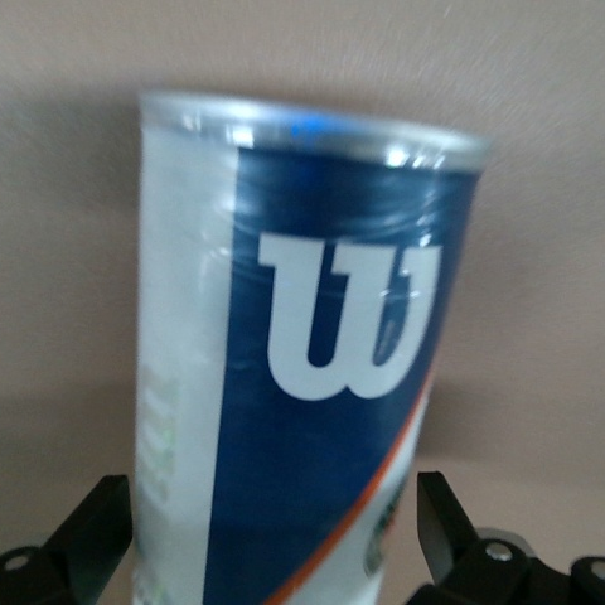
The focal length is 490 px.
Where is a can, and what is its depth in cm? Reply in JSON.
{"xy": [301, 227], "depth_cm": 10.2}
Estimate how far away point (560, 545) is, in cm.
18.5
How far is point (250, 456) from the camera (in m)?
0.111
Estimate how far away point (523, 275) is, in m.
0.150
